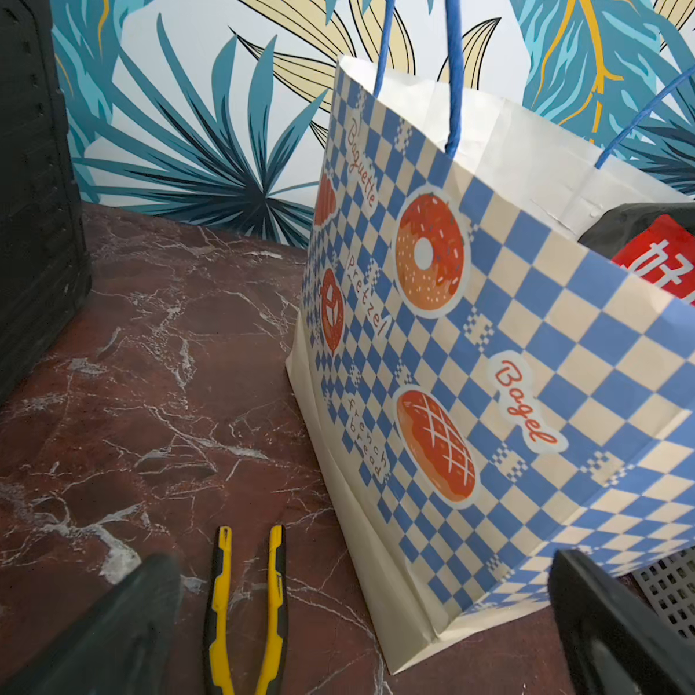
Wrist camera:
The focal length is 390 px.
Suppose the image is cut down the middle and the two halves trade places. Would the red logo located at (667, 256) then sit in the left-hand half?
Yes
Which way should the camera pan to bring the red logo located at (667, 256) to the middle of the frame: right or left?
Right
